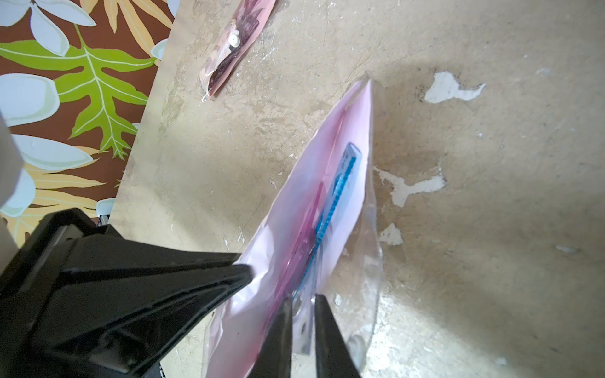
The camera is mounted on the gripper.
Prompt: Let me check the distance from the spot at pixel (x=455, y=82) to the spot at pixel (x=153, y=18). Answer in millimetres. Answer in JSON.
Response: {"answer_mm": 625}

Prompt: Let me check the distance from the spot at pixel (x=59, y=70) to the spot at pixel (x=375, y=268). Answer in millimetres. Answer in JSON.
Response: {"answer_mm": 633}

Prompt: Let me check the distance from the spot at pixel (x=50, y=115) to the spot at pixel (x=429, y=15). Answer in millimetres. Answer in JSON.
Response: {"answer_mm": 642}

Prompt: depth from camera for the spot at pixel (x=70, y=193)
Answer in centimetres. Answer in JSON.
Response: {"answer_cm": 47.3}

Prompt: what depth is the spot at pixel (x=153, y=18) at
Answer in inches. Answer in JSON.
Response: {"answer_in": 18.8}

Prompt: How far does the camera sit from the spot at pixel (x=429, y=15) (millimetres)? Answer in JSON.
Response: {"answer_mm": 154}

